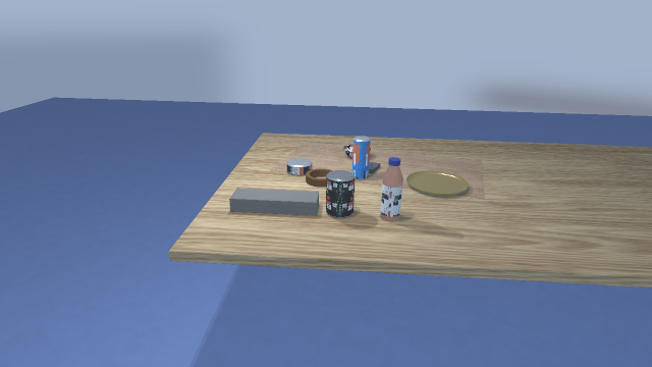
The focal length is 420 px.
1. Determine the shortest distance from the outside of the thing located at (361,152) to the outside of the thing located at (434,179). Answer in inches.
4.8 in
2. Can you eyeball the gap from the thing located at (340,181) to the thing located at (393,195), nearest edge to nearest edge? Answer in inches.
2.8 in
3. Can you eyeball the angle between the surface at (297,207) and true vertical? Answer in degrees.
1°
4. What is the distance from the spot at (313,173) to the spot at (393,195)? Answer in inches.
14.6 in
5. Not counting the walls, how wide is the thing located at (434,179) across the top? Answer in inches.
7.2 in
